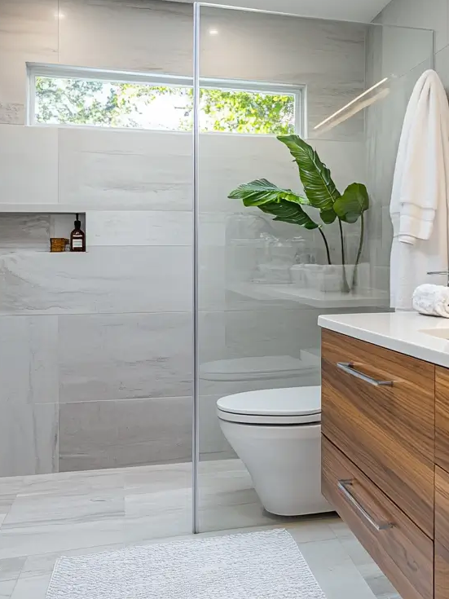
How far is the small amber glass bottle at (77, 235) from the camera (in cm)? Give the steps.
Edge pixels: (77, 213), (78, 252)
True size ≈ 18.8 cm
Apparent size = √((78 − 77)² + (252 − 213)²) = 39 px
Focal length ≈ 650 px
Distance from the camera = focal length × true size ÷ apparent size = 650 × 18.8 ÷ 39 = 313.3 cm
